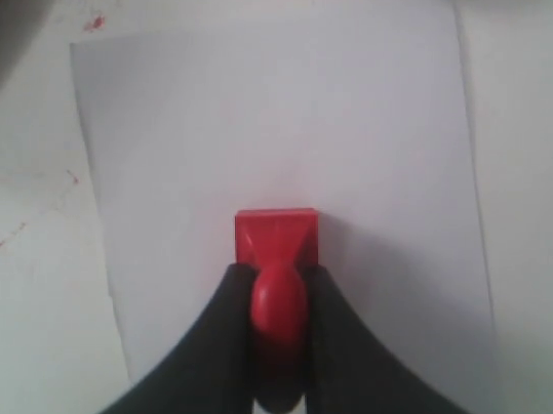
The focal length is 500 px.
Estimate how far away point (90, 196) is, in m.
0.138
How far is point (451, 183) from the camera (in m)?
0.133
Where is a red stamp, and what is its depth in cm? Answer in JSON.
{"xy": [275, 238], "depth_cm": 11.7}
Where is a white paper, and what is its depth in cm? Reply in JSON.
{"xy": [277, 123], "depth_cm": 13.5}
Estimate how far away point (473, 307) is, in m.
0.133
